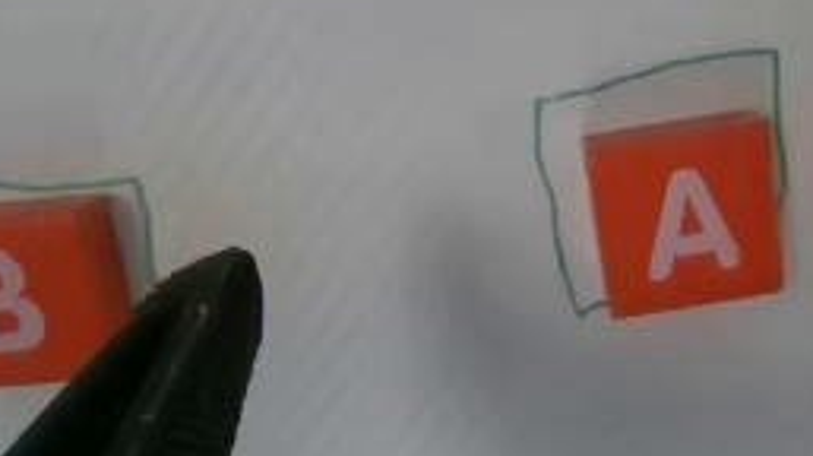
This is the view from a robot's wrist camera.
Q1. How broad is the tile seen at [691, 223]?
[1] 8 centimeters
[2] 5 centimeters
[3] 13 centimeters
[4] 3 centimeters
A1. [4]

